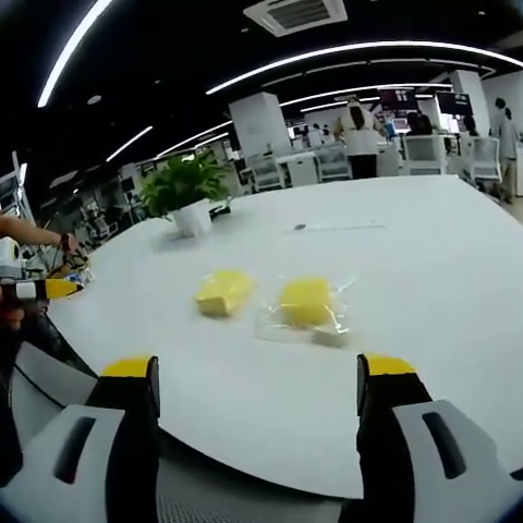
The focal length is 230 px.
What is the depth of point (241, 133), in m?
5.33
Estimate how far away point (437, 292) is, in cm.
27.7
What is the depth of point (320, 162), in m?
3.06
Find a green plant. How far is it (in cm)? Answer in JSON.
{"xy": [184, 182], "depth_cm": 78.8}
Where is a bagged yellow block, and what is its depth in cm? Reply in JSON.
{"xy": [226, 289], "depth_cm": 40.1}
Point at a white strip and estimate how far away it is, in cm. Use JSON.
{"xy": [208, 92], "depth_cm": 373.7}
